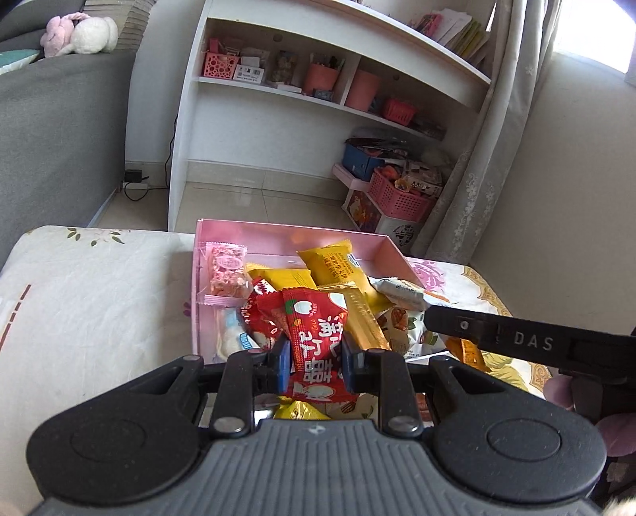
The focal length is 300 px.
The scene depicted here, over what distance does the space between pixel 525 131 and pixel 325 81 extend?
734 mm

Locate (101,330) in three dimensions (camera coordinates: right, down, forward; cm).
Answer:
(-19.0, 5.4, 21.0)

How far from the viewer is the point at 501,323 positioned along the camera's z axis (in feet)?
0.38

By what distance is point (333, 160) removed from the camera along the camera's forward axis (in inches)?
48.32

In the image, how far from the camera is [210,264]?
0.916ft

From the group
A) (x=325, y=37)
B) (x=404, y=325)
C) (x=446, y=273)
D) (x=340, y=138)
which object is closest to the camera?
(x=404, y=325)

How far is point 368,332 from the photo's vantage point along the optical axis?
0.24m

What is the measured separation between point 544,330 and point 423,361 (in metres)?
0.15

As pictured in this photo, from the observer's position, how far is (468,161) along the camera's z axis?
2.535ft

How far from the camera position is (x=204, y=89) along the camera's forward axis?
34.18 inches

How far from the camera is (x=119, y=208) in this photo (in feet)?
2.65

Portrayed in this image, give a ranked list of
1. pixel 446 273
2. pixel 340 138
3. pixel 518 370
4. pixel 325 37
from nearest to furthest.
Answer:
pixel 518 370 → pixel 446 273 → pixel 325 37 → pixel 340 138

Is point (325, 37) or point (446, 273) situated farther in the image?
point (325, 37)

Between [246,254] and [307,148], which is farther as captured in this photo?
[307,148]

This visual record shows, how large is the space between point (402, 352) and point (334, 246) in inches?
5.85

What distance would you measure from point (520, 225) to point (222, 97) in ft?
3.77

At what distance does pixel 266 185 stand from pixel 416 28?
3.046 feet

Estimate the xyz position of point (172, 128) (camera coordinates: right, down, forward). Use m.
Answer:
(-0.521, -0.518, 0.905)

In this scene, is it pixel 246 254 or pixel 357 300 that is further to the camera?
pixel 246 254

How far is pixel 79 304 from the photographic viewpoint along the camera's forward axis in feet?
0.71

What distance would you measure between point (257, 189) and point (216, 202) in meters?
0.22

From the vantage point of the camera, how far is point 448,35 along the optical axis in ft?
2.45

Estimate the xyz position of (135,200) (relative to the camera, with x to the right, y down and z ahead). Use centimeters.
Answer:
(-62.6, -24.3, 87.9)
